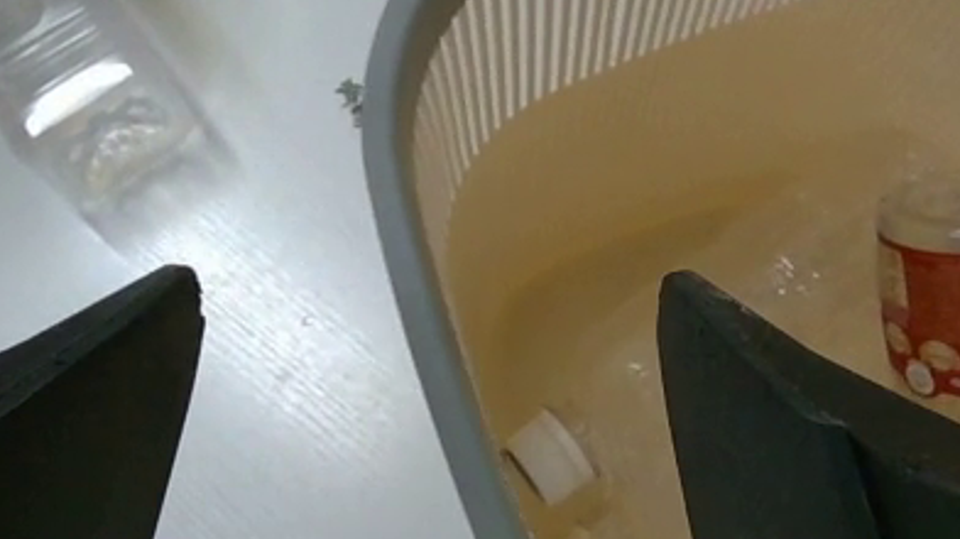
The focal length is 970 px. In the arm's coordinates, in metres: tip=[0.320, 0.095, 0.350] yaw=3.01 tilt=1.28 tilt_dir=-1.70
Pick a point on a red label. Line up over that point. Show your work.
Red label: at (944, 297)
Where the gripper would land: (433, 344)
Gap right in the picture ≈ 0.168 m
Gap up in the picture ≈ 0.047 m
Picture right, in the arm's axes = (cos(yaw), sin(yaw)) = (cos(3.01), sin(3.01)) = (-0.991, 0.131)
Picture up, in the arm's axes = (-sin(yaw), cos(yaw)) = (-0.131, -0.991)
Move = gap right × picture right + gap up × picture up = 0.168 × (-0.991, 0.131) + 0.047 × (-0.131, -0.991) = (-0.173, -0.025) m
New position = tip + move = (0.320, 0.095) + (-0.173, -0.025) = (0.147, 0.070) m
Distance to move = √((-0.173)² + (-0.025)²) = 0.175 m
Lined up already (within 0.02 m)? 0.175 ≥ 0.02, so no
